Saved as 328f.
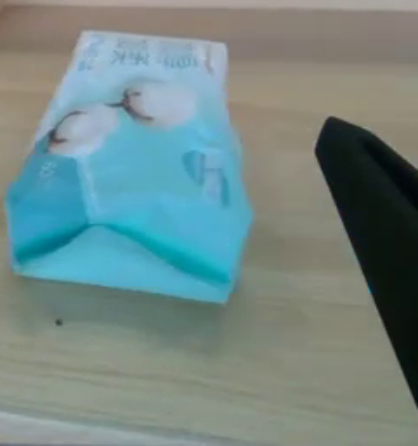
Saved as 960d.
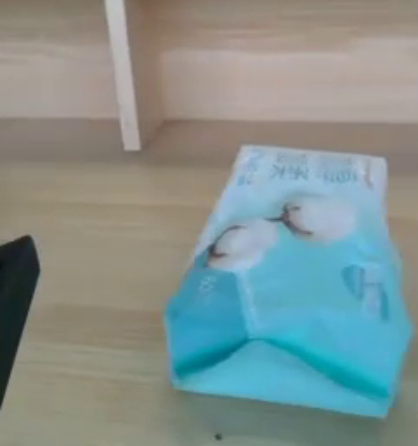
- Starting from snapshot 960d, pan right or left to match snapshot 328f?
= right
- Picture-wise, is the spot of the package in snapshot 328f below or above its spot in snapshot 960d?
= above
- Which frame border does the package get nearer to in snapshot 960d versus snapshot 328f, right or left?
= right
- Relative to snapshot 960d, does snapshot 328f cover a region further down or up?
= down
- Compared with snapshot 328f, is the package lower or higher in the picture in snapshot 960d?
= lower
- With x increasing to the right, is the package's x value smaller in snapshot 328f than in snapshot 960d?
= yes
